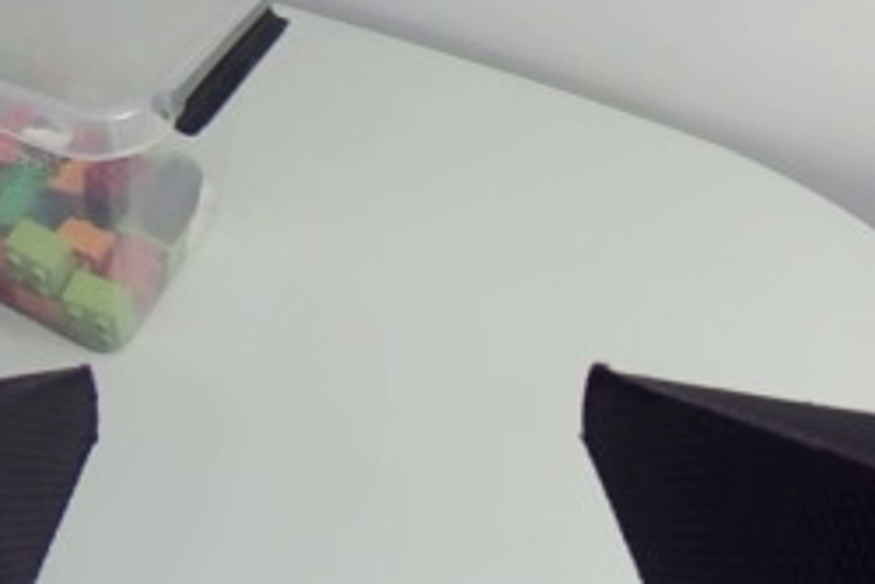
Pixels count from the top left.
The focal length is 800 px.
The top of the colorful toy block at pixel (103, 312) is 55 millimeters above the work surface.
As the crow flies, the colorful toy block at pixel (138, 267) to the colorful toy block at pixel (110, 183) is 81 millimeters.
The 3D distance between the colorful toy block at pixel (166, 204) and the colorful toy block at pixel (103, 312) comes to 64 millimeters.
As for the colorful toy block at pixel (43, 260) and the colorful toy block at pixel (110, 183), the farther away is the colorful toy block at pixel (43, 260).
